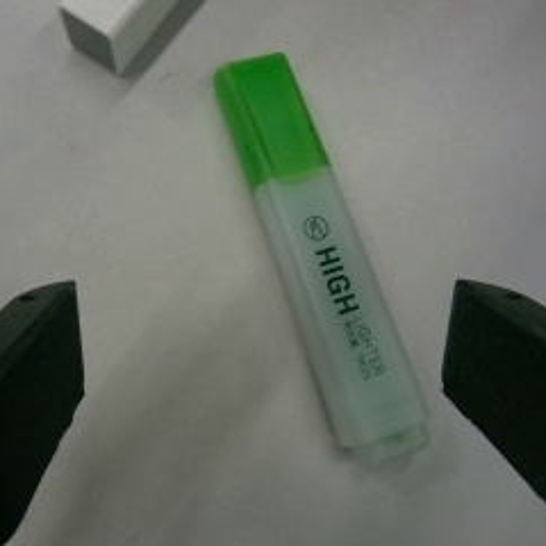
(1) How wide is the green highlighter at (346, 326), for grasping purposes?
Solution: 2.3 cm
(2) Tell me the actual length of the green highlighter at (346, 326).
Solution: 11.8 cm
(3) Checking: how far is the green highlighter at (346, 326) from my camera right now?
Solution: 13.1 cm
